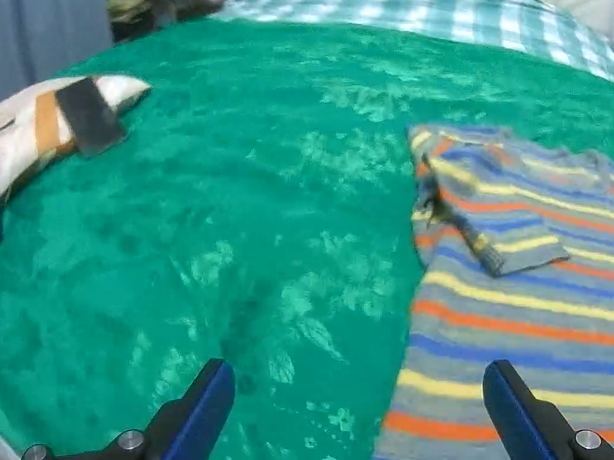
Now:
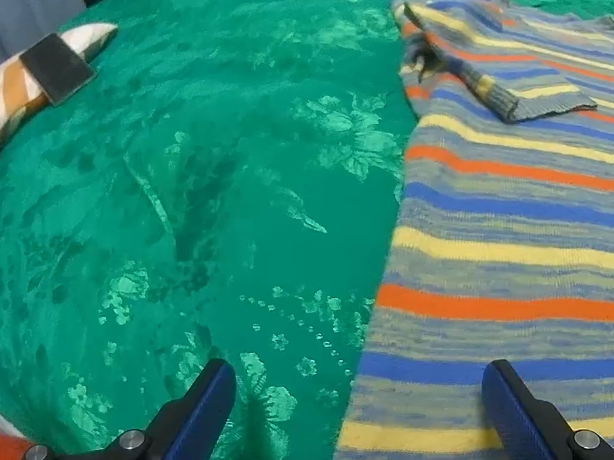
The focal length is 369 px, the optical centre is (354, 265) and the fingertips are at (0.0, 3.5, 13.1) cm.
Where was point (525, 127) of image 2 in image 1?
[507, 280]
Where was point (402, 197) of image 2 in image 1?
[407, 344]
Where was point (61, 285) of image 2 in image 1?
[112, 364]
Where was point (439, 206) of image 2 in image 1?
[434, 353]
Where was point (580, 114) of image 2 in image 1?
[554, 266]
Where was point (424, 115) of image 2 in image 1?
[429, 270]
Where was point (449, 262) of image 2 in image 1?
[438, 397]
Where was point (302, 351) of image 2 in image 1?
[326, 450]
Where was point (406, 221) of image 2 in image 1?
[409, 365]
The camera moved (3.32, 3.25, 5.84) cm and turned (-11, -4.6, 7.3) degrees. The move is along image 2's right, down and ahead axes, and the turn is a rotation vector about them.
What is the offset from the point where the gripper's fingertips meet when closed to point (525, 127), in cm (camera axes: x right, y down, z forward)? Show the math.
In image 1: (507, 280)
Lens distortion: too large to triangulate
Depth by eye ≈ 21.0 cm
Right of the camera ≈ 11.2 cm
Down from the camera ≈ -9.1 cm
From the fingertips = (right, down, depth) - fingertips = (11.2, -9.1, 21.0) - (0.0, 3.5, 13.1) = (11.2, -12.6, 7.9) cm
Is that point where the fingertips would close? no
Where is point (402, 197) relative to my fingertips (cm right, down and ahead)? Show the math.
In image 1: (407, 344)
Lens distortion: small
With the camera's turn undone = (407, 344) rotated by (11, 4.6, -7.3) degrees = (441, 264)
Disparity in y = 264 - 197 = 67 px
Pixels from centre = 264 - 265 = -1 px
Depth = (focal length · move down - pixels from centre · move ahead) / disparity = (369 · 3.25 - (-1) · 5.84) / 67 = (1199.25 - (-5.84)) / 67 = 1205.09 / 67 = 18.0 cm
Right of the camera = (x - centre x) · depth / focal length = (402 - 354) · 18.0 / 369 = 2.3 cm
Down from the camera = (y - centre y) · depth / focal length = (197 - 265) · 18.0 / 369 = -3.3 cm
From the fingertips = (right, down, depth) - fingertips = (2.3, -3.3, 18.0) - (0.0, 3.5, 13.1) = (2.3, -6.8, 4.9) cm
Is that point where the fingertips would close? no
